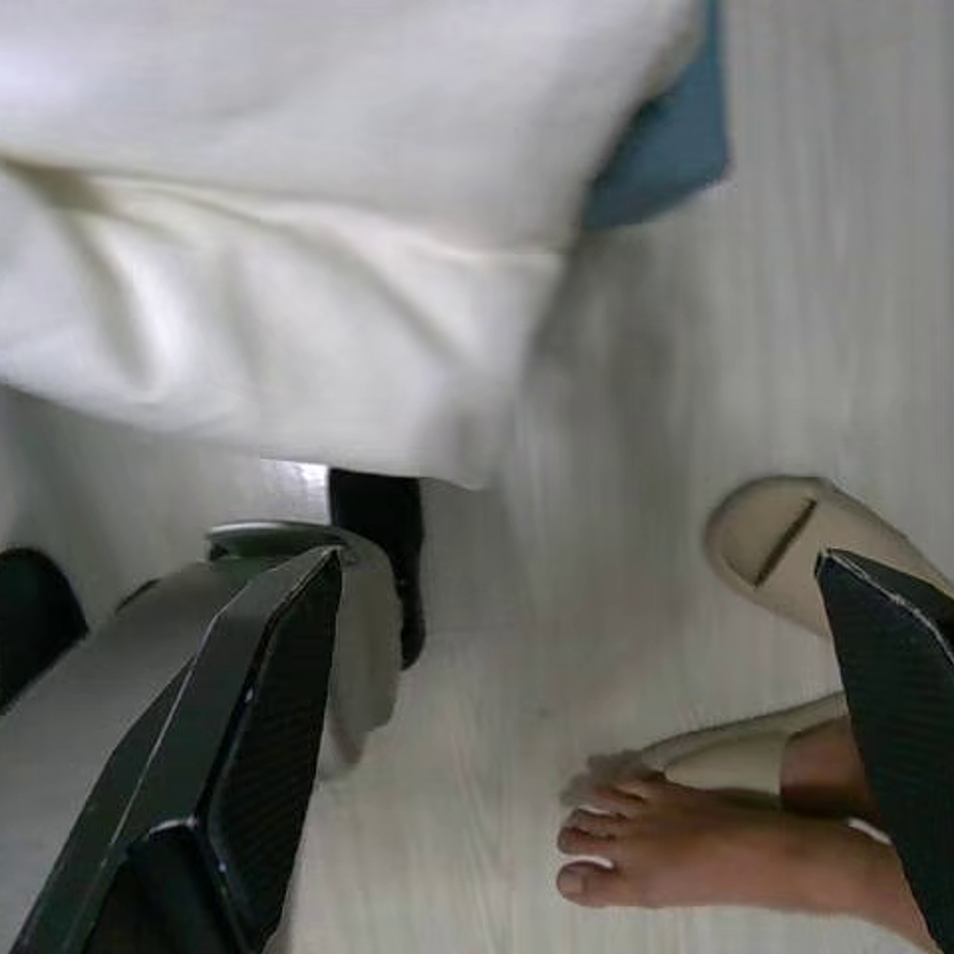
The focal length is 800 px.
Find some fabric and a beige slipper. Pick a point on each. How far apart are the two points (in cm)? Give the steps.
Fabric: pixel (269, 227), depth: about 18.6 cm
Beige slipper: pixel (738, 756), depth: about 62.5 cm
Offset in the image plane: about 36.5 cm
Depth offset = 62.5 - 18.6 = 43.9 cm
Total distance = sqrt(offset in the image plane^2 + depth offset^2) = sqrt(36.5^2 + 43.9^2) = 57.1 cm
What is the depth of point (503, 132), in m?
0.191
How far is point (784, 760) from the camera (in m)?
0.609
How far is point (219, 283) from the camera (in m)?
0.175
